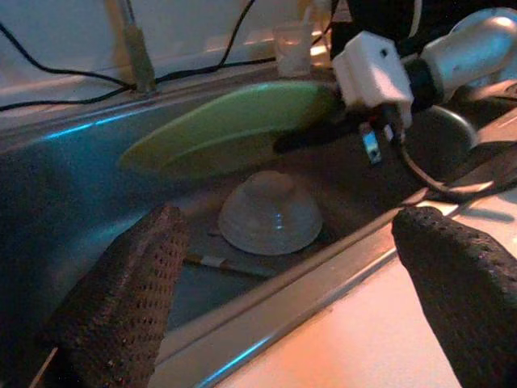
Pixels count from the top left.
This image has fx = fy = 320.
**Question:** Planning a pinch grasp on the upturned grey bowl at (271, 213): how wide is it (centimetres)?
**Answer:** 13.1 cm

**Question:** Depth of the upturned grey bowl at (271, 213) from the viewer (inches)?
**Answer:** 18.0 in

